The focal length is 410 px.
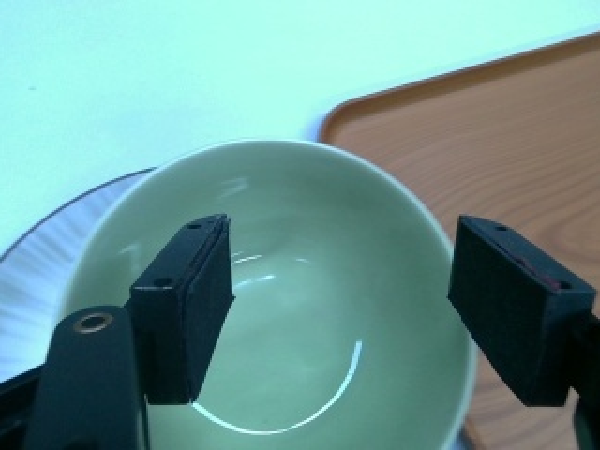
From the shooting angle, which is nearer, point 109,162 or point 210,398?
point 210,398

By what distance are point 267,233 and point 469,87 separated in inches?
6.88

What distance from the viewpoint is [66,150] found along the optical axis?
0.211 metres

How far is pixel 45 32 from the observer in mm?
240

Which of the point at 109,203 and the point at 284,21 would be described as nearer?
the point at 109,203

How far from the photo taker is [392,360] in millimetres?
152

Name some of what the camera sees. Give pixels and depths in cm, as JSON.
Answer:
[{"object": "silvery plate", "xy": [27, 282], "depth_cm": 16.3}, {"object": "pale green bowl", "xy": [300, 282], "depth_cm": 18.1}]

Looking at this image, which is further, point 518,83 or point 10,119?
point 518,83

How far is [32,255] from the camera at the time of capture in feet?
0.537

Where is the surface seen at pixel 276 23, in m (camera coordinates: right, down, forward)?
(-0.015, -0.132, 0.266)

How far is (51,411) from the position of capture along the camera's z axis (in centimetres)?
5.2

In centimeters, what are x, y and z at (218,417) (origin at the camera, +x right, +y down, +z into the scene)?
(-3.2, 7.5, 15.8)

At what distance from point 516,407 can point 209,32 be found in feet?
0.871

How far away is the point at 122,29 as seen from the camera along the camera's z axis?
0.814 feet

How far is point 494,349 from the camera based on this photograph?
0.276 ft

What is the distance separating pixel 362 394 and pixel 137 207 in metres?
0.107

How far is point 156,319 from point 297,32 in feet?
0.790

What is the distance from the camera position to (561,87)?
268 millimetres
